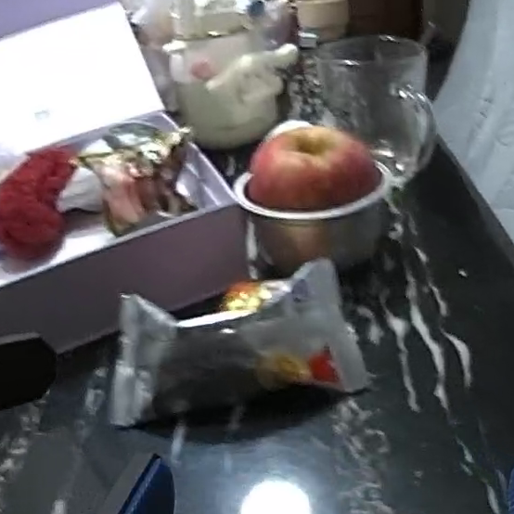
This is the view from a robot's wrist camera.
width (the apple) - 76 millimetres
farther one between the lilac box and the packet at column 226, row 357 - the lilac box
